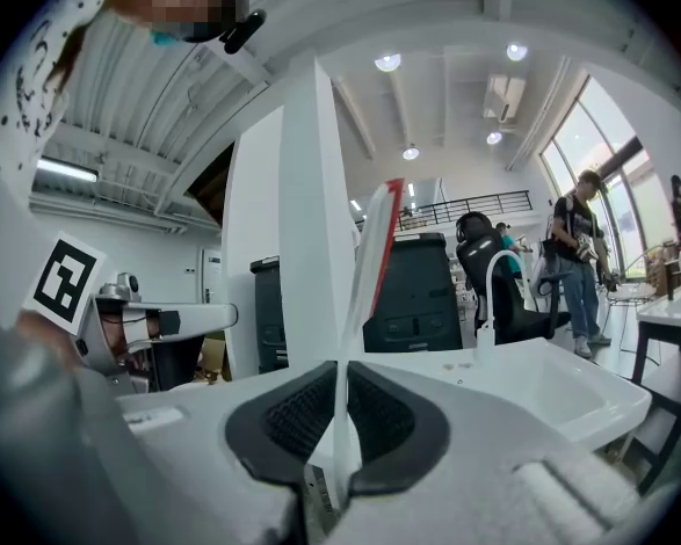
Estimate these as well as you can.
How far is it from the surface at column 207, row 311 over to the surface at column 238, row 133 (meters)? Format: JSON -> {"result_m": 1.949}
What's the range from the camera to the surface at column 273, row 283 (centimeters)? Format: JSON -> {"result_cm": 103.9}
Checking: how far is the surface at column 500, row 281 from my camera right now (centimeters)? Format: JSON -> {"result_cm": 74.6}
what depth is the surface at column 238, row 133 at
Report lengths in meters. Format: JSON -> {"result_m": 1.260}
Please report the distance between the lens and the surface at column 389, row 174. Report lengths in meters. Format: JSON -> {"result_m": 5.652}
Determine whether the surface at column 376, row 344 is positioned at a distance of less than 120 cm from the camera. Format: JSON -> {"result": true}
